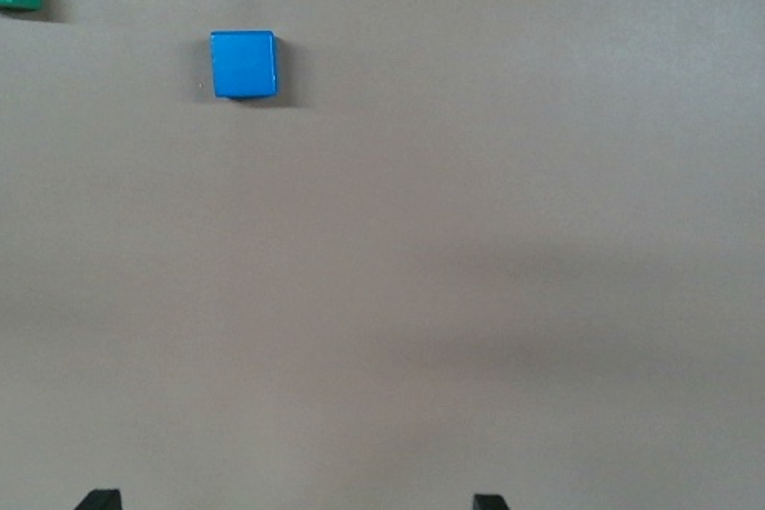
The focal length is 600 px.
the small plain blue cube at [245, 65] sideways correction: 6.4cm to the left
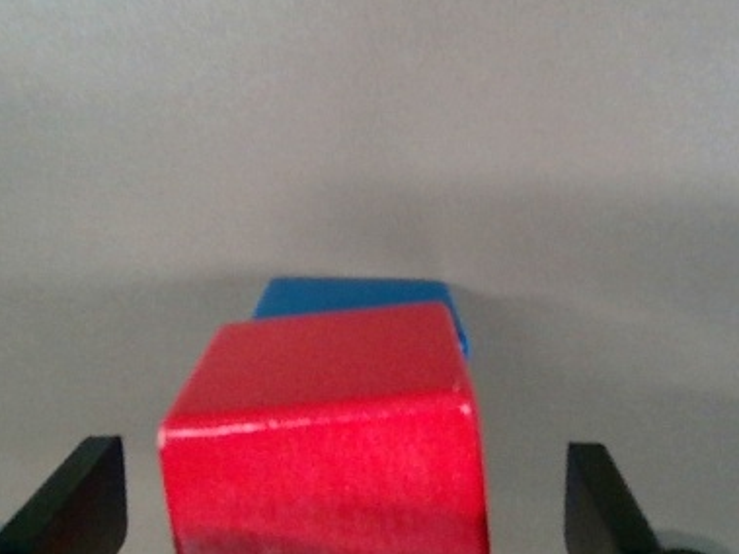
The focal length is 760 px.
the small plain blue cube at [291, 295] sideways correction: 1.7cm to the left
